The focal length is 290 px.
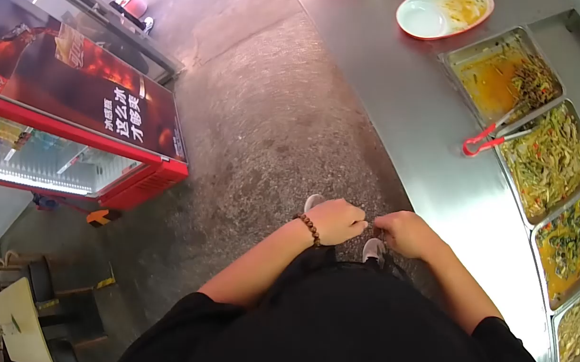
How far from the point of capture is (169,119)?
1660 millimetres

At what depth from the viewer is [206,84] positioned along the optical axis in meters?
1.79

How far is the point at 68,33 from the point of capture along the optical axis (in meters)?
0.92

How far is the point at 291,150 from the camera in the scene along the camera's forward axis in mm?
1574

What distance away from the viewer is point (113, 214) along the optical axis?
73.62 inches

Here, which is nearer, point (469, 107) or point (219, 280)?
point (219, 280)

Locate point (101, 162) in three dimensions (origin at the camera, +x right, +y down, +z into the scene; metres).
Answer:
(-1.149, -0.104, 1.510)

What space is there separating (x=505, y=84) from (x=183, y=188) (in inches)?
68.02

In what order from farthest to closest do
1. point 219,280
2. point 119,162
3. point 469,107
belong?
point 119,162 → point 469,107 → point 219,280

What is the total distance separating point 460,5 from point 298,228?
31.29 inches

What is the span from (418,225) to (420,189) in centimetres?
18.9

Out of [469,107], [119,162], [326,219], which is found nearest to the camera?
[326,219]

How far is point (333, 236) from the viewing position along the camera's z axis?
1.508 feet

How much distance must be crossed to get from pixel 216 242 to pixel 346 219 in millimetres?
1273

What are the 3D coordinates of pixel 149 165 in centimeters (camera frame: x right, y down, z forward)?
(-74.4, -7.7, 141.8)

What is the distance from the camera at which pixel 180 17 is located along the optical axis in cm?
205.6

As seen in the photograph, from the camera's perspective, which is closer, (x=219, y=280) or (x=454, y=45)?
(x=219, y=280)

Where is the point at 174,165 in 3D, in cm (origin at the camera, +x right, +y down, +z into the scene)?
(-62.3, -8.4, 148.6)

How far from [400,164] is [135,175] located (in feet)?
4.44

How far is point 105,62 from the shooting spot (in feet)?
3.82

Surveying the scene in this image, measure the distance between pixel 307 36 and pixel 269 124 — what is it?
0.63 m

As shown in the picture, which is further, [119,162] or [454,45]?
[119,162]

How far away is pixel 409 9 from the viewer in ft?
2.05
